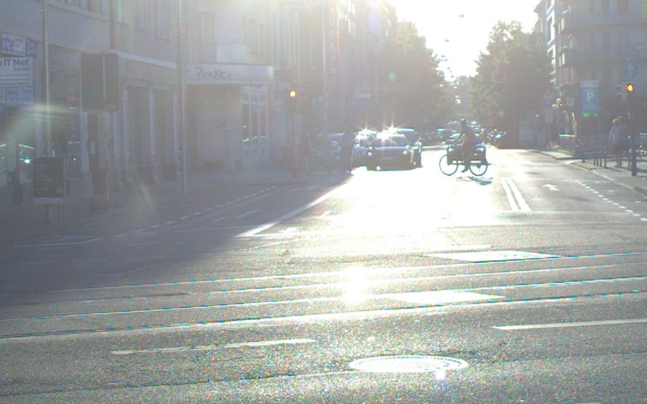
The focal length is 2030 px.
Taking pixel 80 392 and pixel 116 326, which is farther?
pixel 116 326

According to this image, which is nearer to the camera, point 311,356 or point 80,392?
point 80,392

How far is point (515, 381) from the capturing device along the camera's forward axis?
40.3 ft

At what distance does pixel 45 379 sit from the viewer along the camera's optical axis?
12.8m

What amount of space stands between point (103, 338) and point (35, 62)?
27.9 m

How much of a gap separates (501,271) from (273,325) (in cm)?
581

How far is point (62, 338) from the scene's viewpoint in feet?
49.9

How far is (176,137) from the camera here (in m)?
66.8

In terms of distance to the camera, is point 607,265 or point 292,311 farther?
point 607,265

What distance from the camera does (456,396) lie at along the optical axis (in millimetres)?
11556

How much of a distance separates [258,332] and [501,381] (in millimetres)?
3383

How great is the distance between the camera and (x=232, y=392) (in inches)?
469

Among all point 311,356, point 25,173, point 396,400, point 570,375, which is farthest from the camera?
point 25,173

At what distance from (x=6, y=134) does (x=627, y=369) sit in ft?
102

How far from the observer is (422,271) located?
847 inches

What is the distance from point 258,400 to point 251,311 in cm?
577

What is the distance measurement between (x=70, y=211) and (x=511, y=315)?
23.9 m

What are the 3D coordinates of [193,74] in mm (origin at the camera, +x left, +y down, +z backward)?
(4413, -4284, -68867)

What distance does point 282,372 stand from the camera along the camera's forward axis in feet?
42.4

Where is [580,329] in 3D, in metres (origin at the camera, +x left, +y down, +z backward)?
(-1.92, 0.95, -15.09)

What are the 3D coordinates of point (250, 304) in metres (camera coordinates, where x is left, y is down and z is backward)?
(0.64, 0.90, -17.96)

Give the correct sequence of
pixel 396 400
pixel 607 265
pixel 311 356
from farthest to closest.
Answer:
pixel 607 265 > pixel 311 356 > pixel 396 400

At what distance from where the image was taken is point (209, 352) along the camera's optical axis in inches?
559
